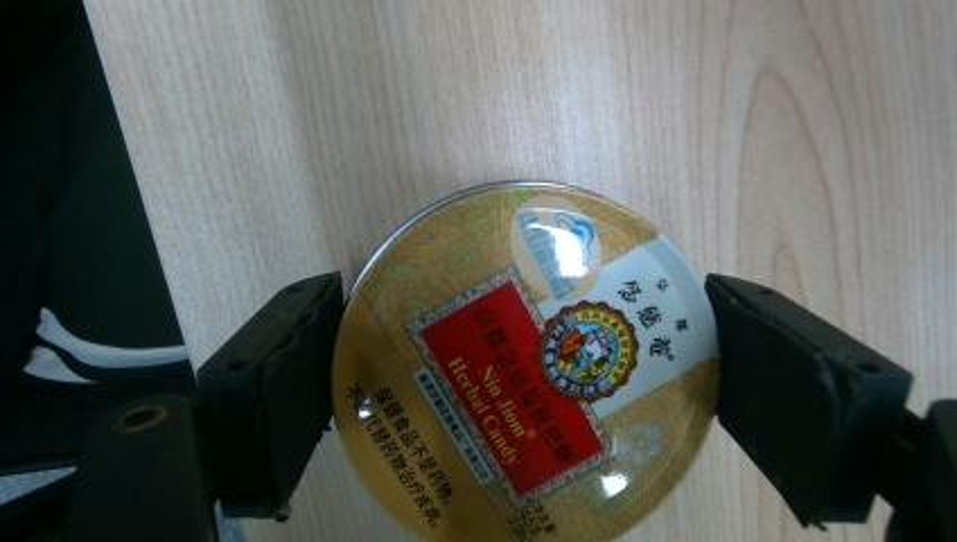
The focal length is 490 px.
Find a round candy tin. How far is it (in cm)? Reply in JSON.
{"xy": [527, 362], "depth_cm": 8.6}
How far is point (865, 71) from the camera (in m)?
0.107
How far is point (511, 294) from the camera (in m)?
0.085
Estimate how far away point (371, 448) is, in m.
0.086
